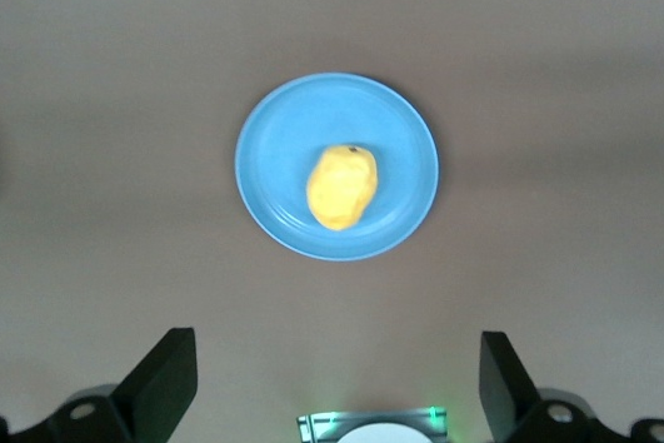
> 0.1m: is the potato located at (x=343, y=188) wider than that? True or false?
False
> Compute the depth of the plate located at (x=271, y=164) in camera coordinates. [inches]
19.2in
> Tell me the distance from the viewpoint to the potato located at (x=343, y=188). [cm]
45.8cm
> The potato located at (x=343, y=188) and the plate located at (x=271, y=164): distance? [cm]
8.2cm
